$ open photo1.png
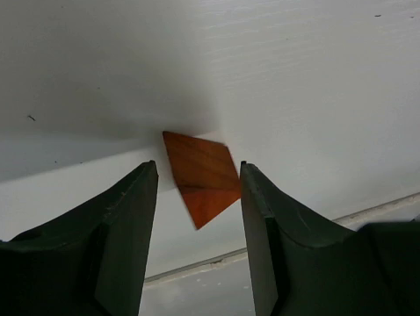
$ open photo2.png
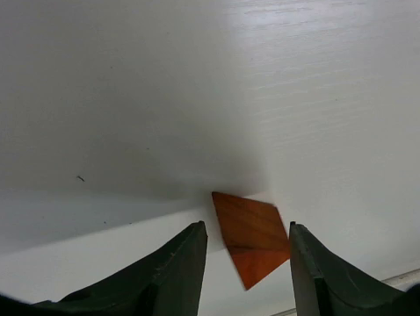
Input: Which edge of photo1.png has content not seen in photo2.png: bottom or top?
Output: bottom
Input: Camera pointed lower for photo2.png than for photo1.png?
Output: no
